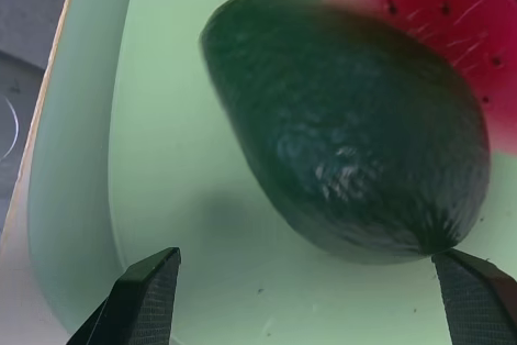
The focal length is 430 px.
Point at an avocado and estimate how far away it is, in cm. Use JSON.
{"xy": [361, 132], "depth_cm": 10.3}
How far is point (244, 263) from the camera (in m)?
0.16
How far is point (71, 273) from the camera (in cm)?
14.6
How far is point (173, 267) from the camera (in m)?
0.12
